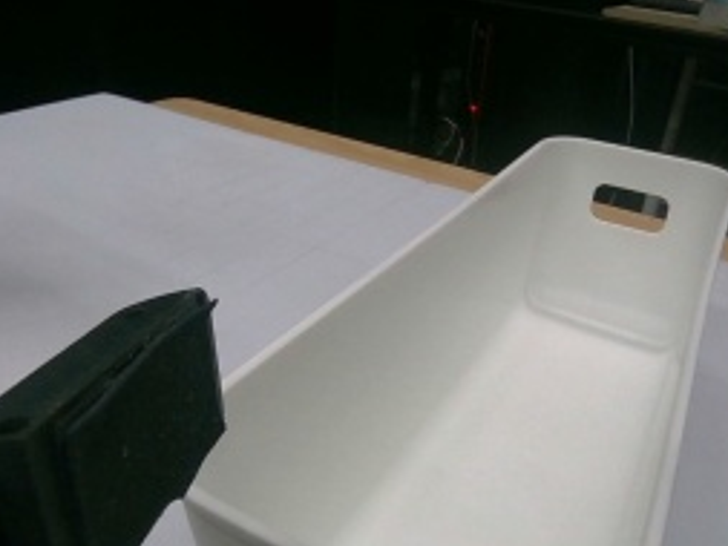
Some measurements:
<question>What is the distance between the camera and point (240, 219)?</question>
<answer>449 millimetres.</answer>
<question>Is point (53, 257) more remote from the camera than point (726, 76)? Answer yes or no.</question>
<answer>No.</answer>
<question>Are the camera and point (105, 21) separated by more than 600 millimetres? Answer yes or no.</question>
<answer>Yes.</answer>
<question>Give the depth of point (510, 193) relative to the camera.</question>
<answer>281 millimetres.</answer>
